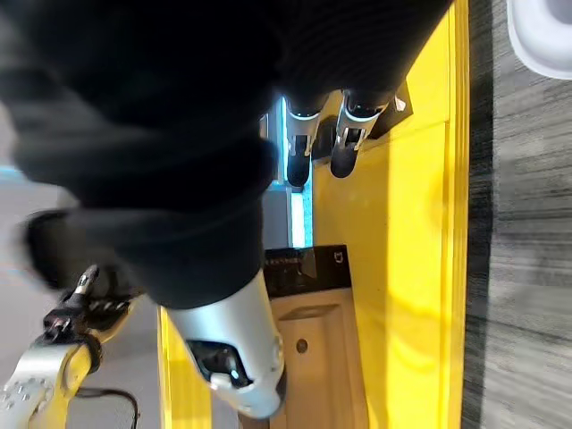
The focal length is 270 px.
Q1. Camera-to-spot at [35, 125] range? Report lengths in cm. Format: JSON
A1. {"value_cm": 5}

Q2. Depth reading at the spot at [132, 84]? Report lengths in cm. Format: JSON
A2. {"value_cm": 4}

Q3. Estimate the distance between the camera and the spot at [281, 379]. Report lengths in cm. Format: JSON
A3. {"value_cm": 12}

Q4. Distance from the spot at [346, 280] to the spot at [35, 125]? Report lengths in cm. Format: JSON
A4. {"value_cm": 70}

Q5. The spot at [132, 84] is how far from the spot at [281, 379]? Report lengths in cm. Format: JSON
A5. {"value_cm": 12}

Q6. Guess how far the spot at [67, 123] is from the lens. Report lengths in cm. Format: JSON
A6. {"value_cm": 5}

